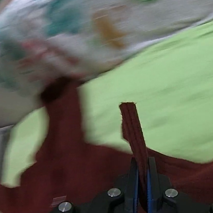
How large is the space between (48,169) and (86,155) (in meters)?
0.12

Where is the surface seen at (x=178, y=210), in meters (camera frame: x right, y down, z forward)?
(0.030, 0.046, 0.054)

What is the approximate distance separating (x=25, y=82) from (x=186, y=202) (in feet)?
1.86

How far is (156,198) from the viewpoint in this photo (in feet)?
0.21

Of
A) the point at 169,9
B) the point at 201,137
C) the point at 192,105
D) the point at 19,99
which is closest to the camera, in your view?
the point at 201,137

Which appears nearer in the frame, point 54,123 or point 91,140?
point 91,140

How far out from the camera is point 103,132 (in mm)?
309

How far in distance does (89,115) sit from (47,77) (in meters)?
0.23

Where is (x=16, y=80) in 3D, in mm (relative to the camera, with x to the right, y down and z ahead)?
(-327, -96, 500)

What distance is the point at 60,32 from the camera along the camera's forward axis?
1.276 feet

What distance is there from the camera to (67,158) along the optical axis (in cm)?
31.6

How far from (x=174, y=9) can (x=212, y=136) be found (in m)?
0.30

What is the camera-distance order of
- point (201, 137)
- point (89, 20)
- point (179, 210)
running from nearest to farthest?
point (179, 210), point (201, 137), point (89, 20)

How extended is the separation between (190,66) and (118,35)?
0.20 meters

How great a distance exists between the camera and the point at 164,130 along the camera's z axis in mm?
216

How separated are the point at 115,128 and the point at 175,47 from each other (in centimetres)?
21.1

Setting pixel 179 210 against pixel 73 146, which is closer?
pixel 179 210

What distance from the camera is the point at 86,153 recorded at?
0.954 ft

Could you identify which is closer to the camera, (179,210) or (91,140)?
(179,210)

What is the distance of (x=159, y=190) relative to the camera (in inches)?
2.78

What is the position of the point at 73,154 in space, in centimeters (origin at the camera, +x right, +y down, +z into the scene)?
(-7.0, 9.5, 30.9)

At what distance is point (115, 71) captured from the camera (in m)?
0.40

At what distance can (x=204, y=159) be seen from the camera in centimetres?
15.3
